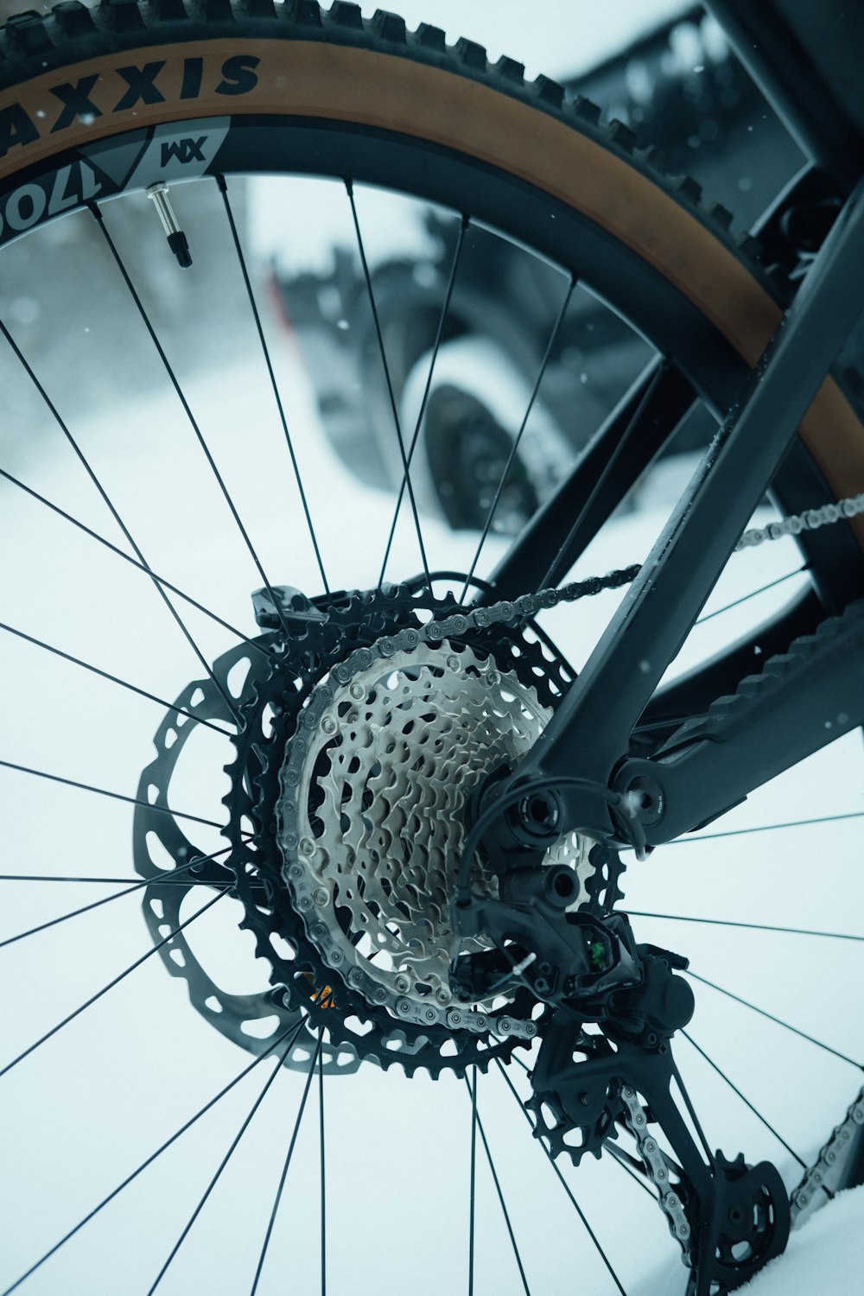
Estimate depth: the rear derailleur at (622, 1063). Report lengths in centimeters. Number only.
79.6
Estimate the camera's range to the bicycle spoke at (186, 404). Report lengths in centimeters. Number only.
84.0
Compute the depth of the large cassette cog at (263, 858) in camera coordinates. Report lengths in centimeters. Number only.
77.8
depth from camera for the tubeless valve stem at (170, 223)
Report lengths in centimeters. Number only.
78.4
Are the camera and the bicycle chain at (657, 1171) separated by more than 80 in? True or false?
false
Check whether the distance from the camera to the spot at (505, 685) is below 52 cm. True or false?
false
